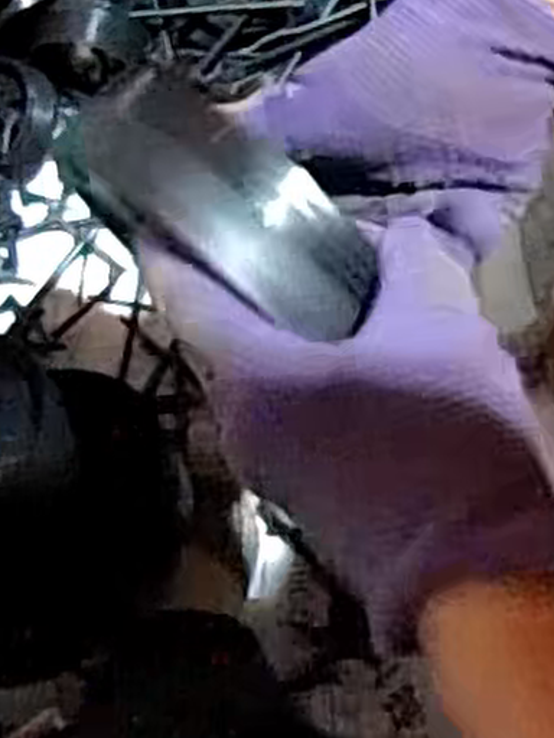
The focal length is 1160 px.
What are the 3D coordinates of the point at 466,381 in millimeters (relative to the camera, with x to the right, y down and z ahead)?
(48, 2, 305)

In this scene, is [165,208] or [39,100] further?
[39,100]

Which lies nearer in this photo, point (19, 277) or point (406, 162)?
point (406, 162)

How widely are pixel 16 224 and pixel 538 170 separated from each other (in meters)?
0.340

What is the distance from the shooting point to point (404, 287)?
1.068ft

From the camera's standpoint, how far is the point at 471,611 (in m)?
0.287

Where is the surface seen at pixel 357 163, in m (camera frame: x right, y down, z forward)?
(0.027, -0.068, 0.382)

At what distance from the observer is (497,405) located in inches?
12.00

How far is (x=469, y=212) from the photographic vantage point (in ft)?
1.337

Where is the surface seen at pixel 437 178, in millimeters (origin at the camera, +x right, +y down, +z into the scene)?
(54, -65, 391)

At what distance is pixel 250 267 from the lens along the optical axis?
333 millimetres

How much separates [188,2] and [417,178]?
12.33 inches

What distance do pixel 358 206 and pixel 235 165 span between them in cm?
8.3

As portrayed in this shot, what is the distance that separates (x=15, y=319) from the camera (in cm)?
63.6

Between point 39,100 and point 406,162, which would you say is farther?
point 39,100

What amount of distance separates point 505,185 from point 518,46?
5.3cm

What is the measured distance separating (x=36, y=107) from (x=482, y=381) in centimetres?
40.4

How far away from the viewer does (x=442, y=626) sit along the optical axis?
0.299 m

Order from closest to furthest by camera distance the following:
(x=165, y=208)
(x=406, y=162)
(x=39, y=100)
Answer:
(x=165, y=208) → (x=406, y=162) → (x=39, y=100)

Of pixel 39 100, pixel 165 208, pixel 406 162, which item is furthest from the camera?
pixel 39 100

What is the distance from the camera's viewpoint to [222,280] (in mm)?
332

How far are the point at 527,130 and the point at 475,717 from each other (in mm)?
184

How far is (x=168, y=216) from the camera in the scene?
0.339 metres
